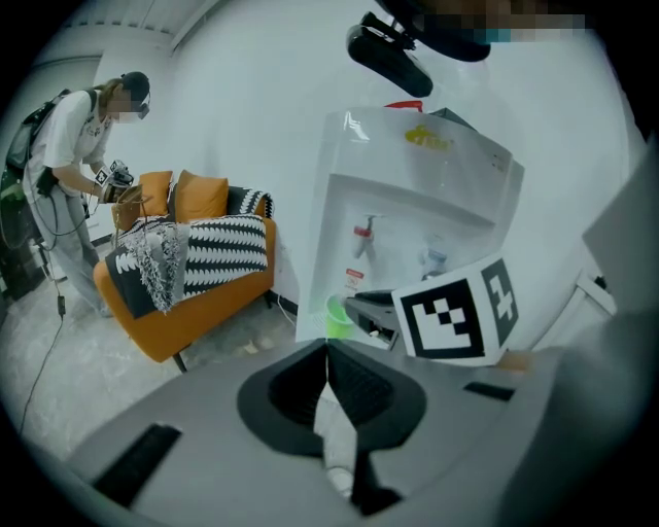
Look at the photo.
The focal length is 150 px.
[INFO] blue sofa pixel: Not in view
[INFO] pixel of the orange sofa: (201,300)
